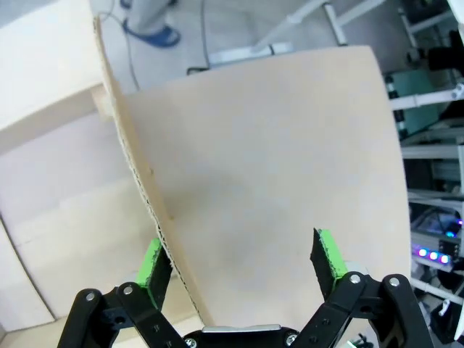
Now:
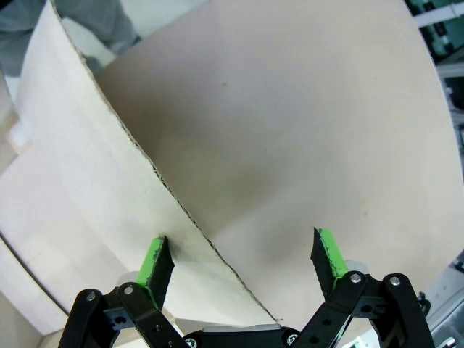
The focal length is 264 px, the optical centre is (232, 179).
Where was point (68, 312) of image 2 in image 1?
[50, 306]
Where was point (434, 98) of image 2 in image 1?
[394, 159]
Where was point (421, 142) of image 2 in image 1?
[381, 190]
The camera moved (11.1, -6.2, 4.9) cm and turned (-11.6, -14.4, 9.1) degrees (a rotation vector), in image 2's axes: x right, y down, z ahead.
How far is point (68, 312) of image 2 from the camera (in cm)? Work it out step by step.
In image 1: (50, 306)
Lens distortion: too large to triangulate
Depth by eye ≈ 32.7 cm
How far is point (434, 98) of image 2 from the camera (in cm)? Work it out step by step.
In image 1: (394, 159)
Lens distortion: too large to triangulate
Depth by eye ≈ 30.2 cm
